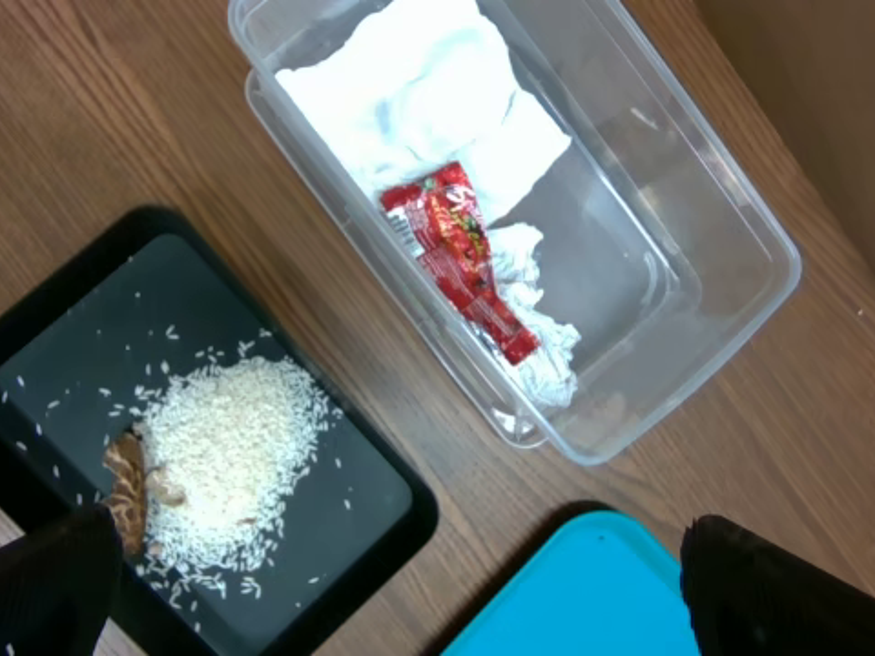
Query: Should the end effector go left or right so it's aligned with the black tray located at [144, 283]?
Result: Left.
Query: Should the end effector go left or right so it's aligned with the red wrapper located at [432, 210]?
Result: Right.
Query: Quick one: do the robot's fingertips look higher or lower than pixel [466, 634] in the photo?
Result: Higher.
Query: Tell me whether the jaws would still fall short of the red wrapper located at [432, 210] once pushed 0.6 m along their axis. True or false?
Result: False.
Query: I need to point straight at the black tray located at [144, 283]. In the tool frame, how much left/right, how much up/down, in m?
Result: 0.169 m left and 0.068 m down.
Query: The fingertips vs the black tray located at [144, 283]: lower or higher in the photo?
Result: Lower.
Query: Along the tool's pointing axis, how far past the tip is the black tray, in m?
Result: 0.285 m.
